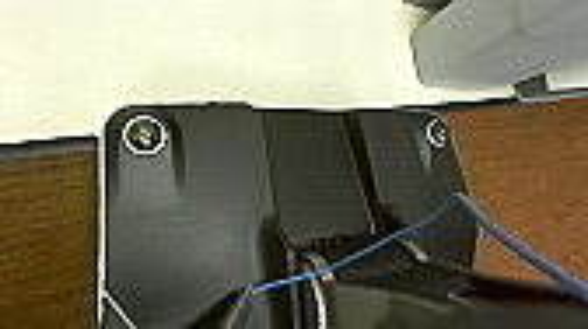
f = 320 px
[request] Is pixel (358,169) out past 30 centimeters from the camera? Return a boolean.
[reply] True
